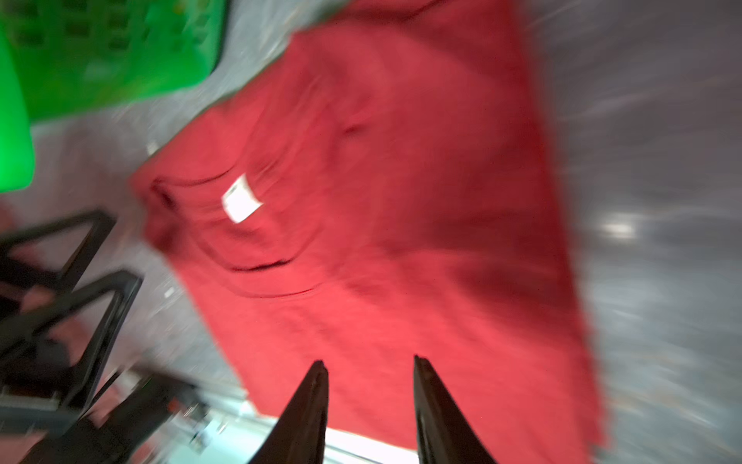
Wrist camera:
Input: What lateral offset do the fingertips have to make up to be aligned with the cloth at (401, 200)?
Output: Right 1.5 centimeters
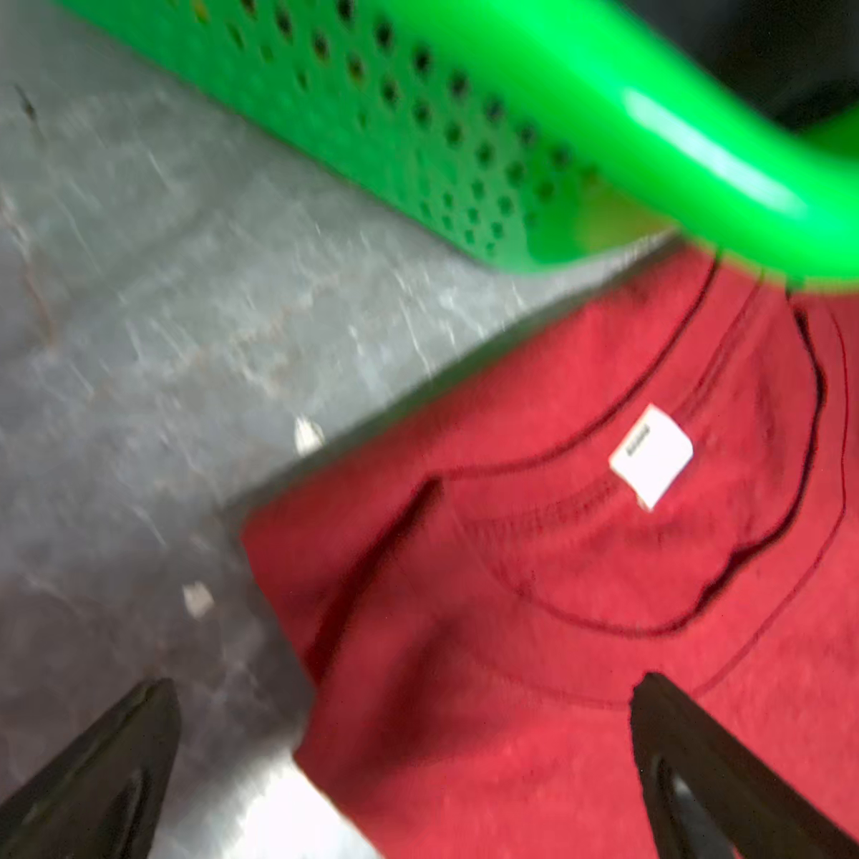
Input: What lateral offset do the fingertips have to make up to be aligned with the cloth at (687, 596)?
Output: Right 9.0 centimeters
